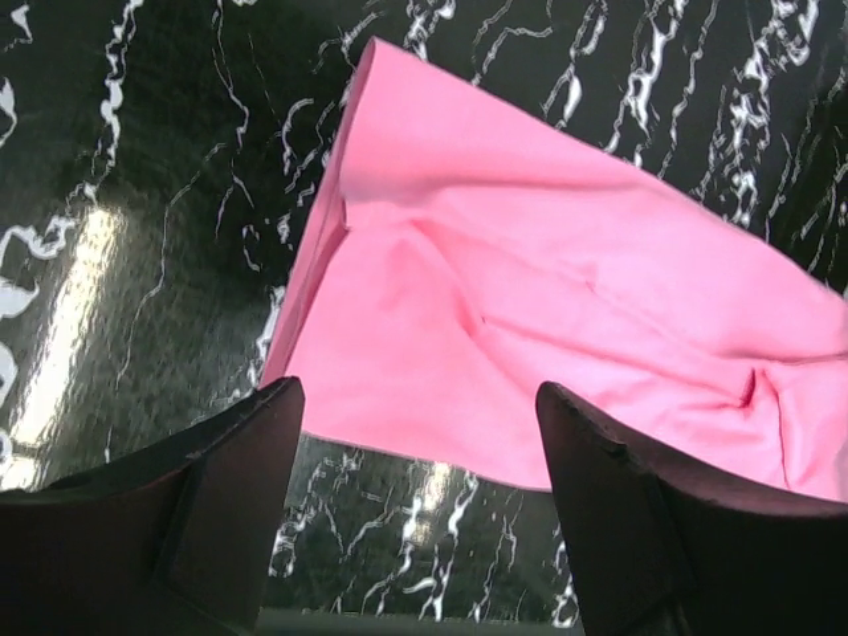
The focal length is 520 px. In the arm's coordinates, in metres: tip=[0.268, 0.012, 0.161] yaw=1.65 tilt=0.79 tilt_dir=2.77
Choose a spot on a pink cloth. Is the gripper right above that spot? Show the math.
Pink cloth: at (484, 257)
Spot straight below the gripper: (316, 318)
Offset right in the picture ≈ 0.107 m
Offset up in the picture ≈ 0.031 m
Picture right, in the arm's axes = (cos(yaw), sin(yaw)) = (cos(1.65), sin(1.65)) = (-0.079, 0.997)
Picture up, in the arm's axes = (-sin(yaw), cos(yaw)) = (-0.997, -0.079)
Move = offset right × picture right + offset up × picture up = 0.107 × (-0.079, 0.997) + 0.031 × (-0.997, -0.079) = (-0.039, 0.104) m
Target = tip + move = (0.268, 0.012) + (-0.039, 0.104) = (0.229, 0.116) m
Distance to move = √((-0.039)² + 0.104²) = 0.111 m
Lined up (within 0.02 m)? 0.111 ≥ 0.02, so no
